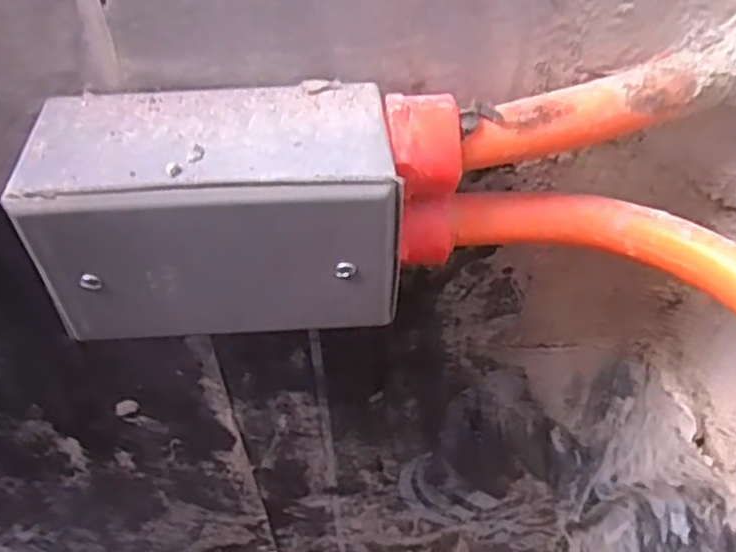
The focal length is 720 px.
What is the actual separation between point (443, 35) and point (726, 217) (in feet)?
0.478

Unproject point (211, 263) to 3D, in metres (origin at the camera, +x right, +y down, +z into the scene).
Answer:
(-0.051, -0.004, 0.231)

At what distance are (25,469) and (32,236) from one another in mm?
284

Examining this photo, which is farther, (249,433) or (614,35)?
(249,433)

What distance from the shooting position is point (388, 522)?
535 mm

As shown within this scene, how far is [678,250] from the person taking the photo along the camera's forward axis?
0.840ft

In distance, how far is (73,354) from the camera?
0.353 meters

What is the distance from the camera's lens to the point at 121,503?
0.487m

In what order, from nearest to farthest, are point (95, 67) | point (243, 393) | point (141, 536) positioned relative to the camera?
1. point (95, 67)
2. point (243, 393)
3. point (141, 536)

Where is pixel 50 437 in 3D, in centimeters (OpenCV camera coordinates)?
(-18.3, 9.3, 41.3)

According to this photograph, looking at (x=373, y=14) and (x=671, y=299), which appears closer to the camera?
(x=373, y=14)

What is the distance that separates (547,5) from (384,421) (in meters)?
0.262

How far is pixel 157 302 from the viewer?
0.241m

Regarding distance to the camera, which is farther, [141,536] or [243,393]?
[141,536]

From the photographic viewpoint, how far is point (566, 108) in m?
0.234

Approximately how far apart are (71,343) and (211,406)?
89mm

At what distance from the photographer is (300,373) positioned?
0.380 meters

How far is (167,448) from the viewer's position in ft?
1.421

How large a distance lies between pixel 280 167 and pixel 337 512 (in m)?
0.363

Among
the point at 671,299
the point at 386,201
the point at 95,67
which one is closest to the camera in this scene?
the point at 386,201

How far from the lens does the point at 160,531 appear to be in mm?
525

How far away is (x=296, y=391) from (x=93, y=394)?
109 mm

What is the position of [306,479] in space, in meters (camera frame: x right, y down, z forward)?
(-0.041, 0.135, 0.476)
